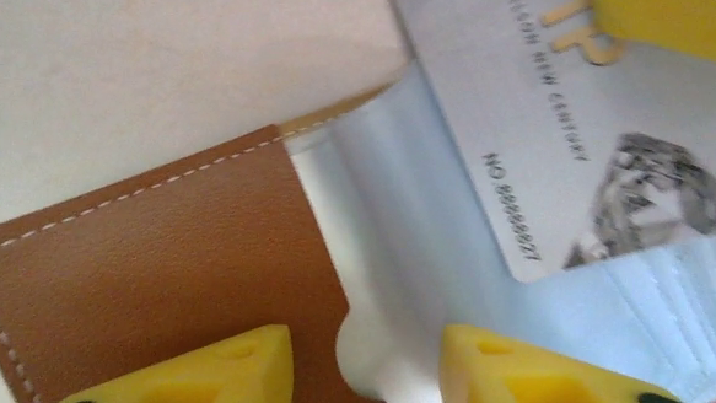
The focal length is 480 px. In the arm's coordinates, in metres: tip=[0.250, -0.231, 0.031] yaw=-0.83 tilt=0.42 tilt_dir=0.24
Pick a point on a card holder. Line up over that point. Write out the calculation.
Card holder: at (189, 254)
Spot straight below the gripper: (352, 319)
Gap right in the picture ≈ -0.034 m
Gap up in the picture ≈ 0.018 m
Picture right, in the arm's axes = (cos(yaw), sin(yaw)) = (cos(-0.83), sin(-0.83)) = (0.675, -0.738)
Picture up, in the arm's axes = (-sin(yaw), cos(yaw)) = (0.738, 0.675)
Move = gap right · picture right + gap up · picture up = -0.034 · (0.675, -0.738) + 0.018 · (0.738, 0.675) = (-0.010, 0.037) m
Target = tip + move = (0.250, -0.231) + (-0.010, 0.037) = (0.240, -0.194) m
Distance to move = √((-0.010)² + 0.037²) = 0.038 m
Lined up before moving (within 0.02 m)? 0.038 ≥ 0.02, so no
